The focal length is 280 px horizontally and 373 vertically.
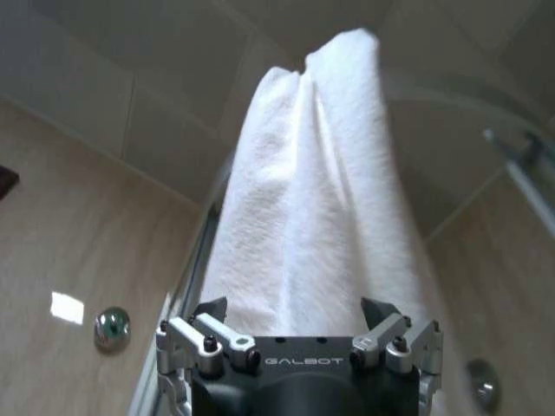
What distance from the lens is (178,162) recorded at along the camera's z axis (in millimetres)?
1040

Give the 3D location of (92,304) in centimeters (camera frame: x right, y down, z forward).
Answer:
(-53.4, 19.8, 79.9)

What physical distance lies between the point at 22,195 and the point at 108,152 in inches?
10.81

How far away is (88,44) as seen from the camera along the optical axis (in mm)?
858

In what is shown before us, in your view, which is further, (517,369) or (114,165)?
(114,165)

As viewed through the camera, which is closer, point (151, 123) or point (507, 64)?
point (507, 64)

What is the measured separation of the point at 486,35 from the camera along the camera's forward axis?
0.773m

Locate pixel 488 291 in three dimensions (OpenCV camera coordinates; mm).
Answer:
(658, 188, 879)

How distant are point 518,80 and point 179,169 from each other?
3.649 feet

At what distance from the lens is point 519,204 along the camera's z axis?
2.911 feet

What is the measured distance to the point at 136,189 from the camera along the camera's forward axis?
105.4 cm

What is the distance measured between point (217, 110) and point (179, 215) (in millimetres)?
358

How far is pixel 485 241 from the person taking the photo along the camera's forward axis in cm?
94.7

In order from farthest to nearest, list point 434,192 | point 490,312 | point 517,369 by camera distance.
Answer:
1. point 434,192
2. point 490,312
3. point 517,369

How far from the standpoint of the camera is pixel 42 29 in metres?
0.848

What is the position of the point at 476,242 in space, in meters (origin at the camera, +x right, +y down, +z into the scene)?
(0.686, 0.079, 0.974)

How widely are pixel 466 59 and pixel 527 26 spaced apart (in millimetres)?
144

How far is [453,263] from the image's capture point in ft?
3.346

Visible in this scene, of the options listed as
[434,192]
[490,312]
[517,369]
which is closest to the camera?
[517,369]

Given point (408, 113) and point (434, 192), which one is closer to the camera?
point (408, 113)

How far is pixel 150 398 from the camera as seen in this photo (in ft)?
2.354

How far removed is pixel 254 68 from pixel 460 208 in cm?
83.7

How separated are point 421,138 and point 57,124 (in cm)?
126.3
